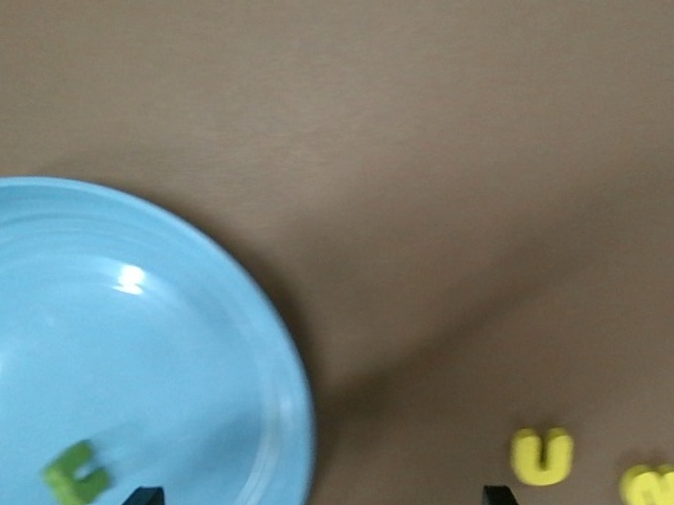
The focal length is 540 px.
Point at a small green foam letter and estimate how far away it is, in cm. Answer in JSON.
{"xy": [76, 475], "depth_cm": 22.5}
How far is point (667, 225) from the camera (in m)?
0.23
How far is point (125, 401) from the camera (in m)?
0.23
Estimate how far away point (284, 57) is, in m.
0.21
